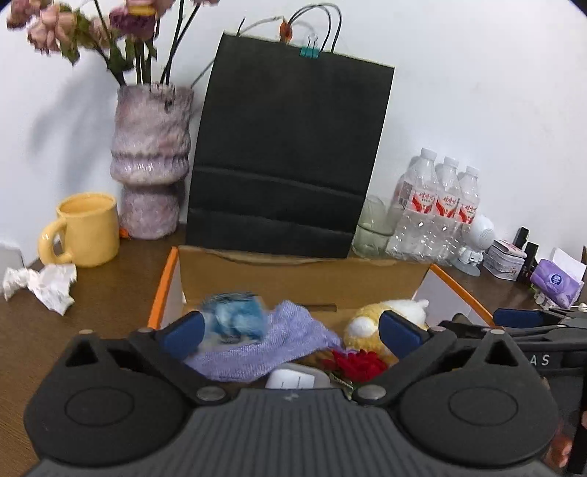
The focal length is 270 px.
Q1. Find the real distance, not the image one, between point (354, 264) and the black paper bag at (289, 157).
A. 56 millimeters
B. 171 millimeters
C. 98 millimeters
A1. B.

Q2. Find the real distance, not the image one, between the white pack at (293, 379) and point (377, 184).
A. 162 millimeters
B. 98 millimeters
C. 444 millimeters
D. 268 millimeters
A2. C.

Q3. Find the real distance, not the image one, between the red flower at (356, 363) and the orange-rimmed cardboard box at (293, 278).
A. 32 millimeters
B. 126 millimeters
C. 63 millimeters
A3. B.

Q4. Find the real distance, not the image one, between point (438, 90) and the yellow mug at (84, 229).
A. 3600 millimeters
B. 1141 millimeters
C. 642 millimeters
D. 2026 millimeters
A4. C.

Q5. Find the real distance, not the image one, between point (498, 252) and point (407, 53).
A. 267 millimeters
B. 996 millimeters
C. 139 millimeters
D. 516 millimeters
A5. D.

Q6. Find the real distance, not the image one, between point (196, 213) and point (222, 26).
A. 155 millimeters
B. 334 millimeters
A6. B.

